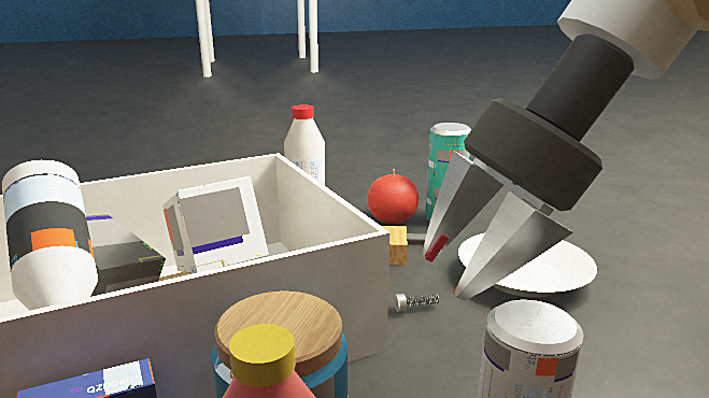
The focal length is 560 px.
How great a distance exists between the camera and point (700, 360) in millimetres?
506

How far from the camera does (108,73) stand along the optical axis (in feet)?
6.654

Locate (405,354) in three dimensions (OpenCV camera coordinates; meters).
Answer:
(0.046, 0.143, 0.507)

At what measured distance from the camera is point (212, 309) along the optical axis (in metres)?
0.411

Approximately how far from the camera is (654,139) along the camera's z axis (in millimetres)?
1178

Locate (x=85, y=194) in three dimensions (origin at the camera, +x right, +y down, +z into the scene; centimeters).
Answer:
(-28.8, -0.5, 58.2)

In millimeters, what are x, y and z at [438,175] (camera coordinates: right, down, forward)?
(110, -30, 745)

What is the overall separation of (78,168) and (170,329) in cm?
73.0

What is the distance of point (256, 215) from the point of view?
46.9cm

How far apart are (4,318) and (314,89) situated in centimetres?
142.4

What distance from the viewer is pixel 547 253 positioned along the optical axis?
0.674m

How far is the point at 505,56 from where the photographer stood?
2346 millimetres

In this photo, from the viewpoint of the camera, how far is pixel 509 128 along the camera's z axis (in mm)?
348

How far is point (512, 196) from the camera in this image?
13.83 inches
